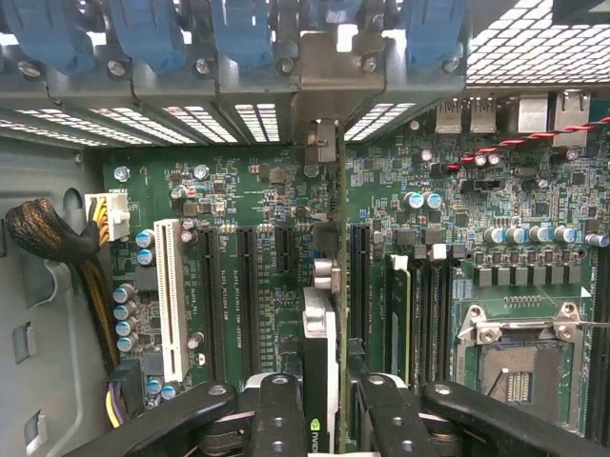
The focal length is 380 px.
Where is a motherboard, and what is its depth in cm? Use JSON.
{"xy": [471, 252], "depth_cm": 21.2}
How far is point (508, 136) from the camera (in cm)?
19.0
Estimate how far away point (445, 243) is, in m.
0.209
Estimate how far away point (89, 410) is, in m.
0.191
